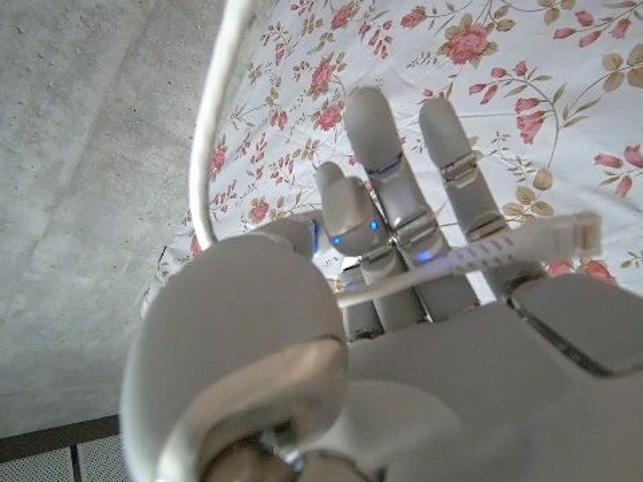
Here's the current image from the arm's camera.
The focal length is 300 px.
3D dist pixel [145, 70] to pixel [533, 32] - 791 mm
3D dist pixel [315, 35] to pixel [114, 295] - 874 mm
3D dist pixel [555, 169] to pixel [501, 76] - 141 mm
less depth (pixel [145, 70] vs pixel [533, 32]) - pixel [533, 32]
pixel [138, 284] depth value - 990 mm
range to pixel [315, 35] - 647 mm
